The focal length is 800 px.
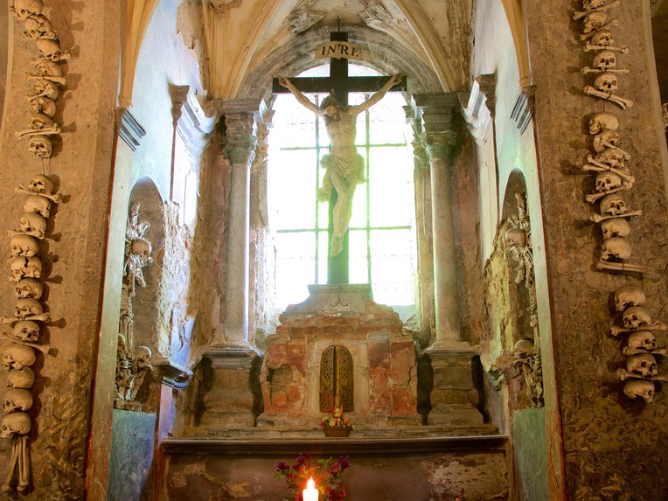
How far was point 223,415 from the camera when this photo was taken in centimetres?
917

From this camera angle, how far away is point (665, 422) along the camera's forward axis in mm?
5674

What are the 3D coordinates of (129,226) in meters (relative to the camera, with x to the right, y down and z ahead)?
(-1.94, -0.22, 7.66)

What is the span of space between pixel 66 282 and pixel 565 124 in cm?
415

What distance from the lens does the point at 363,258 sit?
35.8ft

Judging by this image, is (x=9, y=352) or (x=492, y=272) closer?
(x=9, y=352)

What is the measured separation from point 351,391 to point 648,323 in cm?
387

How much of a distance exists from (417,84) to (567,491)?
6.29 m

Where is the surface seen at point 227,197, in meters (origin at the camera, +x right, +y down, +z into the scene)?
(-1.36, -0.68, 10.31)

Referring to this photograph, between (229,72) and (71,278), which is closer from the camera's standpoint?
(71,278)

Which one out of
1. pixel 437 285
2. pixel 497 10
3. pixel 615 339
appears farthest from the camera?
pixel 437 285

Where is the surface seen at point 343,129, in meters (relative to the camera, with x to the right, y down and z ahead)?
(0.11, -1.49, 9.94)

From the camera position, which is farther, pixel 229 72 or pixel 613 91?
pixel 229 72

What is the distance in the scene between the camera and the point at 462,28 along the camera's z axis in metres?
10.1

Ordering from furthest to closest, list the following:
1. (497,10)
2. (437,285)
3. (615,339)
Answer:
(437,285)
(497,10)
(615,339)

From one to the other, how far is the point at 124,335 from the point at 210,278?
265 centimetres

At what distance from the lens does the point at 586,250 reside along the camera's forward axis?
611 cm

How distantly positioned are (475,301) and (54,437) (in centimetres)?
529

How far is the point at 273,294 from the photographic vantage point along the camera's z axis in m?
10.8

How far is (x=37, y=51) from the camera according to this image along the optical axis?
22.9 feet

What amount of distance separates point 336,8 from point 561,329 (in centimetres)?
643

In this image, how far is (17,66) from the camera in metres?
6.95

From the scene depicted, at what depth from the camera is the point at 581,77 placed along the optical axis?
21.3ft
